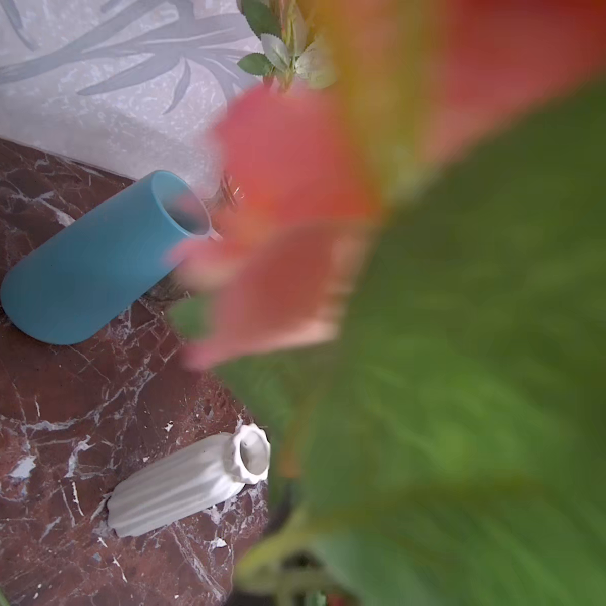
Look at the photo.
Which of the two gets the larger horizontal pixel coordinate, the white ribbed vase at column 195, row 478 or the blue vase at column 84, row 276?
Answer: the white ribbed vase
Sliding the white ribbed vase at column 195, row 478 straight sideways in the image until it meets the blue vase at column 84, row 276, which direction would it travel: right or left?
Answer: left
